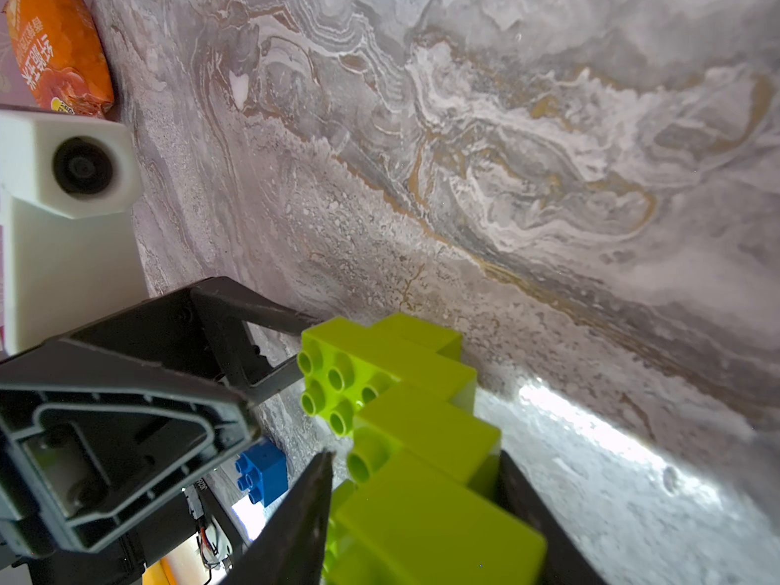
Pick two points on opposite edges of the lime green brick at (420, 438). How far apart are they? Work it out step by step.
Physical size ≈ 3.7 cm
Edges: (354, 431), (499, 447)
Size in the image = √((499 − 354)² + (447 − 431)²) = 146 px
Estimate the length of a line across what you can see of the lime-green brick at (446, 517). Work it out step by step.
Physical size ≈ 3.6 cm
Edges: (335, 517), (515, 517)
Size in the image = 515 − 335 = 180 px
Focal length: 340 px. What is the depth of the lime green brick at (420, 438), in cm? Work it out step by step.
Depth = focal length × physical size / size in the image = 340 × 3.7 / 146 = 8.6 cm
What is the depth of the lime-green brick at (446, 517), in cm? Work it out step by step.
Depth = focal length × physical size / size in the image = 340 × 3.6 / 180 = 6.8 cm
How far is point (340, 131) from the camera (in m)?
0.15
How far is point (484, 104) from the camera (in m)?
0.11
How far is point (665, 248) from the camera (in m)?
0.09
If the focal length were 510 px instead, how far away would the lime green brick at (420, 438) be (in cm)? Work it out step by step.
Depth = focal length × physical size / size in the image = 510 × 3.7 / 146 = 12.9 cm
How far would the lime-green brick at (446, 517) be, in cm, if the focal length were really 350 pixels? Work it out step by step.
Depth = focal length × physical size / size in the image = 350 × 3.6 / 180 = 7.0 cm
